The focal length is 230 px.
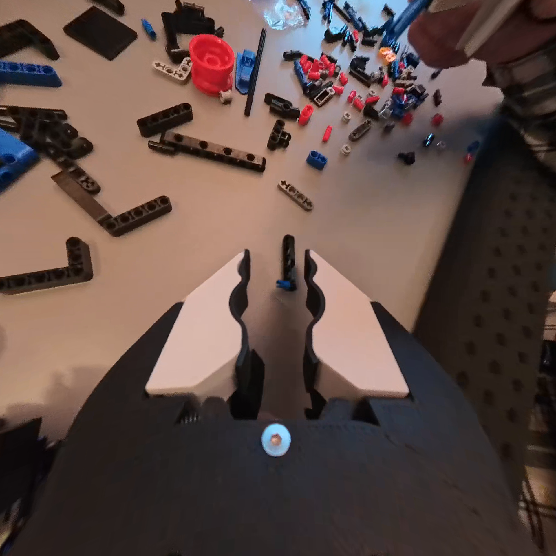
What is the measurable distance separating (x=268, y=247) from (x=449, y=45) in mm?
180

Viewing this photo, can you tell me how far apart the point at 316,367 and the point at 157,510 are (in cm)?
4.6

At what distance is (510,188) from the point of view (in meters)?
0.22

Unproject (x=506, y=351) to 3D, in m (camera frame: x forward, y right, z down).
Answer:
(0.169, 0.165, 0.053)

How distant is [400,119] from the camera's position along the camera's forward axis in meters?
0.23

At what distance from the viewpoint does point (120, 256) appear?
0.14 m

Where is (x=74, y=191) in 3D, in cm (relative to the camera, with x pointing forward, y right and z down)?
(13.2, -11.5, -4.9)

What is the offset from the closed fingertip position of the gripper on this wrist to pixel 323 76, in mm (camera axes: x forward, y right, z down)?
(60, 41, -167)

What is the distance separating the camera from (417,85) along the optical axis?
235mm

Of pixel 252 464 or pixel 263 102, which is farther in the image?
pixel 263 102

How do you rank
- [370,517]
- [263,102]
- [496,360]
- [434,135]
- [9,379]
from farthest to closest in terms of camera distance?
[434,135] → [263,102] → [496,360] → [9,379] → [370,517]

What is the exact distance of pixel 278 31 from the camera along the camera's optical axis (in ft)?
0.71

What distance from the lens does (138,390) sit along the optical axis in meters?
0.06

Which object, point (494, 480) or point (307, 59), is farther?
point (307, 59)

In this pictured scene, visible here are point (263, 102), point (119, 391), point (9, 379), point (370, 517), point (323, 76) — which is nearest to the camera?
point (370, 517)

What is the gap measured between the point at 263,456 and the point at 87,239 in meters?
0.15

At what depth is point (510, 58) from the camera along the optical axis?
179 millimetres

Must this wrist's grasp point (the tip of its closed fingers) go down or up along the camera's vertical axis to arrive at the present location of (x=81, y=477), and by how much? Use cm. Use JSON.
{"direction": "down", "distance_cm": 5.6}

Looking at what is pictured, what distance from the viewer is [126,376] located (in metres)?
0.07

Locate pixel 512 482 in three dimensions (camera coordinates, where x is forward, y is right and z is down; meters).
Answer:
(0.145, 0.146, 0.127)

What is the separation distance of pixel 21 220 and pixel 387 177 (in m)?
0.26

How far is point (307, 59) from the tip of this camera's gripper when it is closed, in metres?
0.20

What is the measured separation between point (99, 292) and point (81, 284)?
0.033 feet

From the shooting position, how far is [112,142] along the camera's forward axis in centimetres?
15.2

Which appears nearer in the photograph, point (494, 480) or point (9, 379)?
point (494, 480)

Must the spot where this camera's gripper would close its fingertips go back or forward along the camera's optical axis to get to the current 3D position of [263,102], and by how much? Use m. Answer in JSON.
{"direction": "forward", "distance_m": 0.040}

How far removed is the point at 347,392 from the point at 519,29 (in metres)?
0.26
